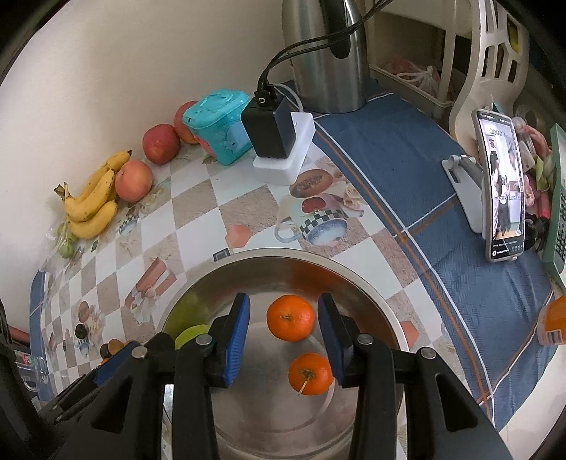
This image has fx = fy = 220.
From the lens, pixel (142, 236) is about 27.9 centimetres away.
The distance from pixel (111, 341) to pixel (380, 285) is 33.4 centimetres.
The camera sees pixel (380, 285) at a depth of 18.5 centimetres.
